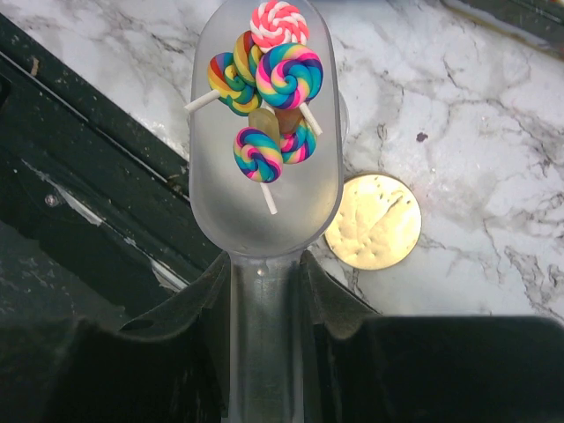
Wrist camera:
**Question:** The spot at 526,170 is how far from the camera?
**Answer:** It's roughly 0.284 m from the lens.

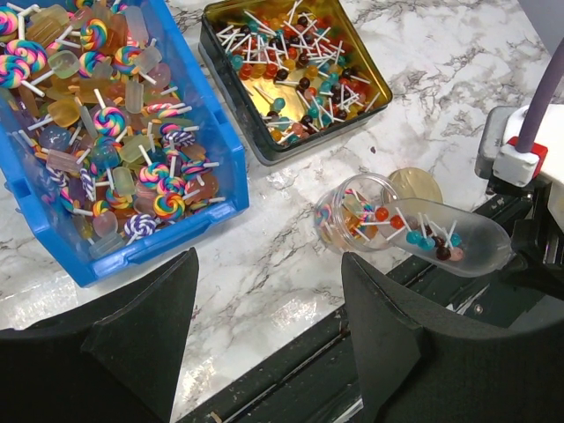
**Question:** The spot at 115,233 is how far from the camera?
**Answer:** It's roughly 0.295 m from the lens.

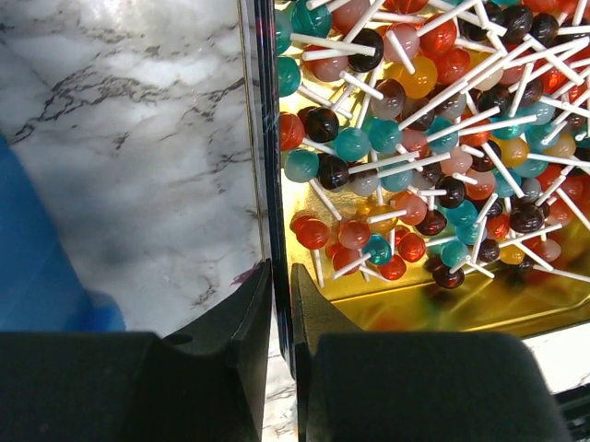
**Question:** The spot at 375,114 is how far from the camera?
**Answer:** It's roughly 0.147 m from the lens.

